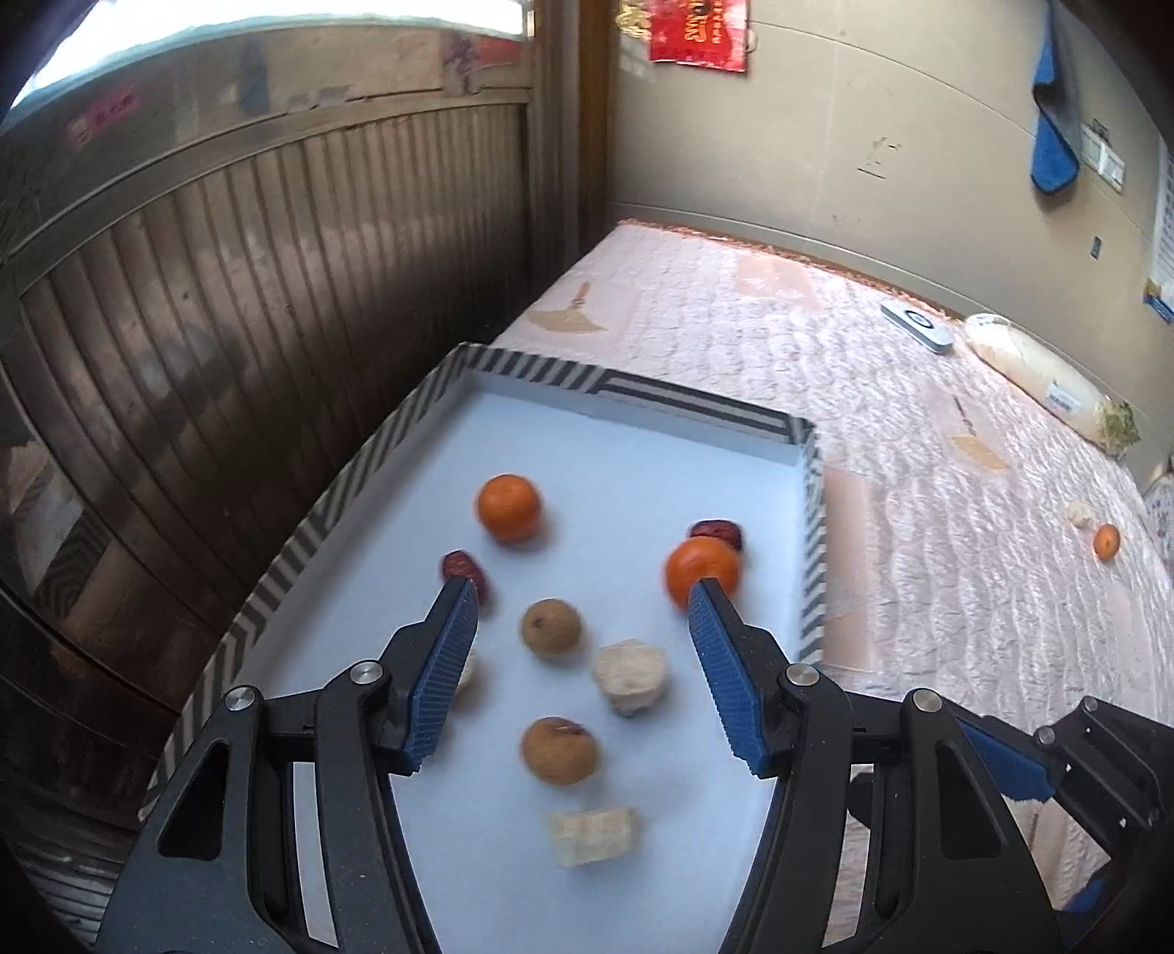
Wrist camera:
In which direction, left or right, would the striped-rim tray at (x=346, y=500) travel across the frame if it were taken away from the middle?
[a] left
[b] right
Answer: [a]
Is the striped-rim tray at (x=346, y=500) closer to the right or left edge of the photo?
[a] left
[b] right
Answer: [a]
